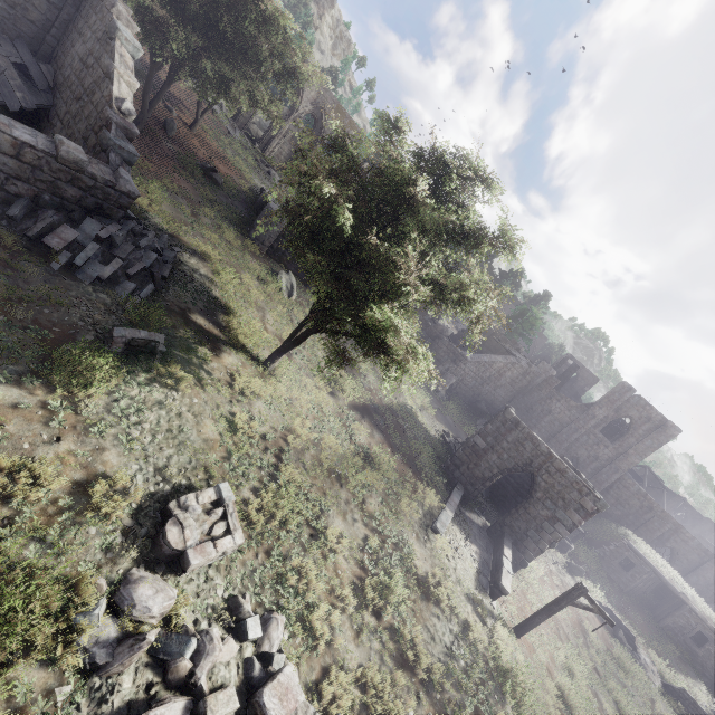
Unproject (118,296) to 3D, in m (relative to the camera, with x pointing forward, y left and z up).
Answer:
(10.53, 7.03, 1.79)

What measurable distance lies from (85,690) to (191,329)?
888 cm

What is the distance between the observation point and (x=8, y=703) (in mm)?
4438

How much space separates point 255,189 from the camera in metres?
28.5

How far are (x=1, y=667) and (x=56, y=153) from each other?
10.9m

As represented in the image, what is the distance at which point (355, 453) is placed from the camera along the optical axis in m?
14.4

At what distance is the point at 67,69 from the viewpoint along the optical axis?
1292 cm

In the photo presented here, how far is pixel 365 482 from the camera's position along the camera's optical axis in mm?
13289

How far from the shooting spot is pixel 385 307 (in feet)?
27.3

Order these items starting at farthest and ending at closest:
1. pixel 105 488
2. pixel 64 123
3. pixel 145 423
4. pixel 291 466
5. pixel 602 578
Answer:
pixel 602 578, pixel 64 123, pixel 291 466, pixel 145 423, pixel 105 488

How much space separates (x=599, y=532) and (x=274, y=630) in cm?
3123

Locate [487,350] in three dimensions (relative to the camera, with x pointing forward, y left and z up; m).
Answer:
(42.47, -15.46, 0.86)

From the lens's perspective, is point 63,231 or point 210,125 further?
point 210,125

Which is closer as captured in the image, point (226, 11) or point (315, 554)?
point (315, 554)

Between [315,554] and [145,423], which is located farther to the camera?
[315,554]

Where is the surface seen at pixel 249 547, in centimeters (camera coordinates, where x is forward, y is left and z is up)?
(824, 249, -439)

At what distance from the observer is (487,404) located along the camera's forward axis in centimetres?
3644

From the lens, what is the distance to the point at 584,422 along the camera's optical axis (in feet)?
113

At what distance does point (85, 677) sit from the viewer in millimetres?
5016

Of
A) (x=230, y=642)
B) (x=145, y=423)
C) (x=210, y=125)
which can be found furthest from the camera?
(x=210, y=125)

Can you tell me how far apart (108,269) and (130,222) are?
2.57 m

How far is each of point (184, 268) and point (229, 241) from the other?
19.4 ft

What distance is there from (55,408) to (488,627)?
14066 mm
